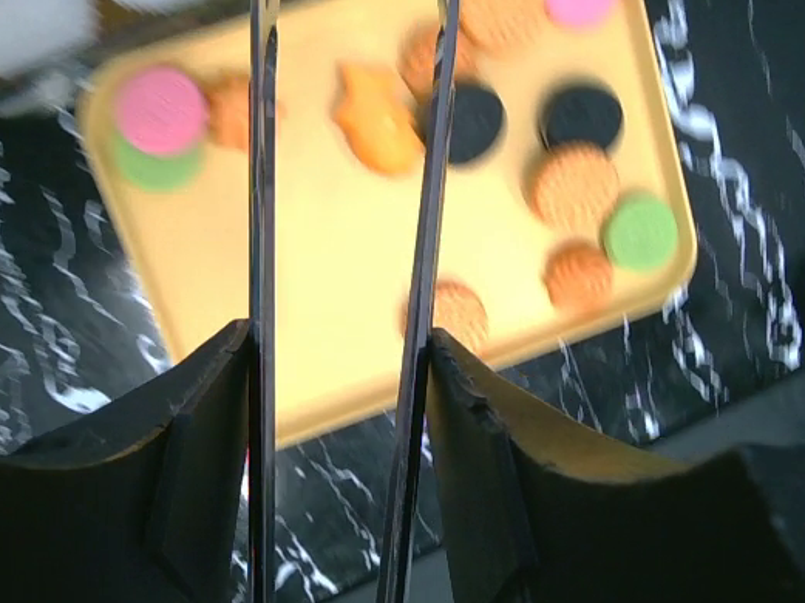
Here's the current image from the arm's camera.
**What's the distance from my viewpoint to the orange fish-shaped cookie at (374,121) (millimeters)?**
315 mm

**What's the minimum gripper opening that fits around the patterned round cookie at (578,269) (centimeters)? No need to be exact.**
4 cm

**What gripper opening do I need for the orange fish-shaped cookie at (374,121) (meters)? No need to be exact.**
0.04 m

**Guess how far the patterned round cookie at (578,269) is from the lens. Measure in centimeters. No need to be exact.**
34 cm

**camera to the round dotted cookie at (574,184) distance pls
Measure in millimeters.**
329 mm

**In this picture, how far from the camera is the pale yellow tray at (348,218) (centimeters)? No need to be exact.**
33 cm

